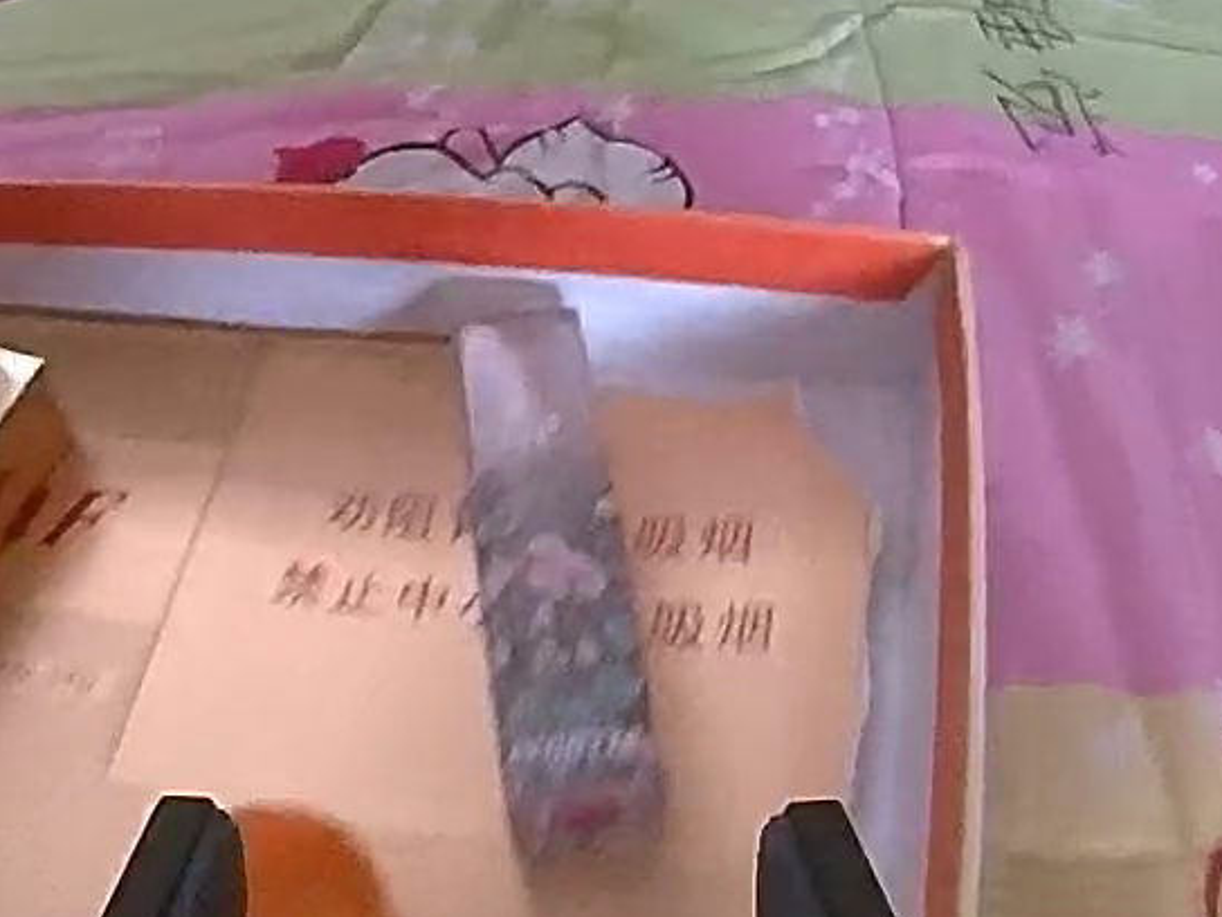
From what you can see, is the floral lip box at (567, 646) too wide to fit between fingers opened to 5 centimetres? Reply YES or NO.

NO

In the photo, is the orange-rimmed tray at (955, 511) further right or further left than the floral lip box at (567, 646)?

right

